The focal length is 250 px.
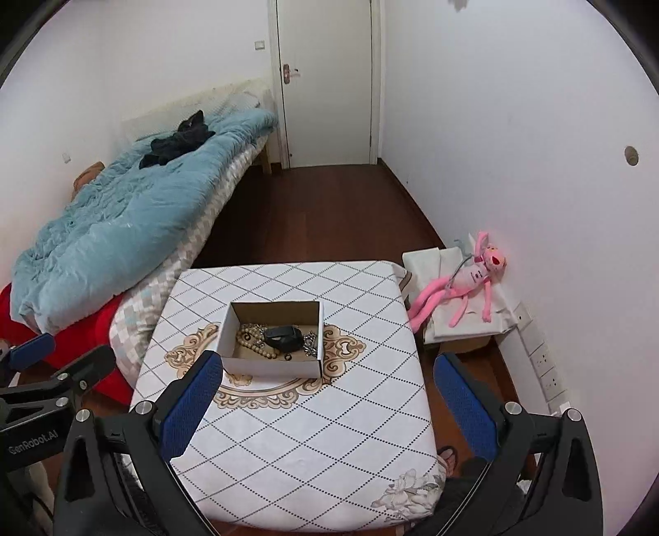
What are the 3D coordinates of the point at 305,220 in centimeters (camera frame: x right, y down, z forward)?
(-13.9, -38.4, 160.4)

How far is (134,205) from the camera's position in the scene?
0.602 metres

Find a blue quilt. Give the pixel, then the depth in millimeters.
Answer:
[124,218], 555 millimeters

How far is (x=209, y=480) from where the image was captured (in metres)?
0.278

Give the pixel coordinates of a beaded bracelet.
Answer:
[251, 344]

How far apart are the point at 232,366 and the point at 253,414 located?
9.0 cm

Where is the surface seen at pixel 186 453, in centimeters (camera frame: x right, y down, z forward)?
(-24.0, 29.5, 30.7)

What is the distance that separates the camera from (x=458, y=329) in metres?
0.750

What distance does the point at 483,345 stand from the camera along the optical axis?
2.667 ft

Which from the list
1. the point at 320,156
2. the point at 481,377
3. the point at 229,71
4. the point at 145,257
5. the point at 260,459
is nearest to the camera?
the point at 260,459

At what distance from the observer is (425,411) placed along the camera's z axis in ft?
1.192

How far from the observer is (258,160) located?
2.169 metres

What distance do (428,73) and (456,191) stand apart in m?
0.736

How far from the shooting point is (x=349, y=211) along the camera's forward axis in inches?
65.47

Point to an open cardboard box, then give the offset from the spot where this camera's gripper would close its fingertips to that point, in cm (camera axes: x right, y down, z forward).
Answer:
(270, 365), offset (-9.3, 10.0, 25.6)

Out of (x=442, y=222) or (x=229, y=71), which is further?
(x=229, y=71)

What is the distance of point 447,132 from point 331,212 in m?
0.912

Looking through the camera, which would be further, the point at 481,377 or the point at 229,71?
the point at 229,71

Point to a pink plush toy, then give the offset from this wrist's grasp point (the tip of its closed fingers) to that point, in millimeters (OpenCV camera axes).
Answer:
(466,282), offset (503, -29, 698)

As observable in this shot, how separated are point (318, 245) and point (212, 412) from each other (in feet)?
3.747

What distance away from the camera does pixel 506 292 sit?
75.0 cm
